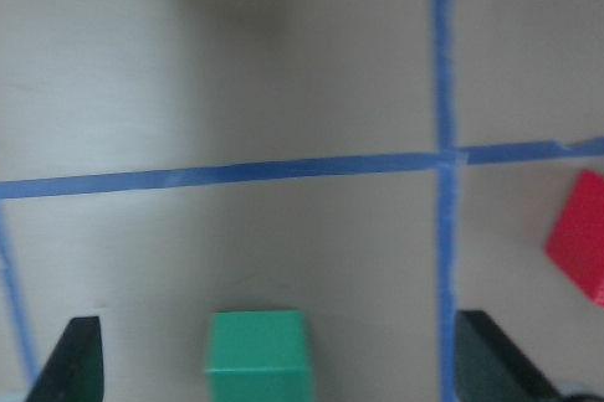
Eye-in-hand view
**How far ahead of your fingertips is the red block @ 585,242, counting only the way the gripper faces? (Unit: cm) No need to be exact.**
11 centimeters from the fingertips.

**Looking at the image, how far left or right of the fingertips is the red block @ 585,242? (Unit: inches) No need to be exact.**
I'd say 6 inches to the right.

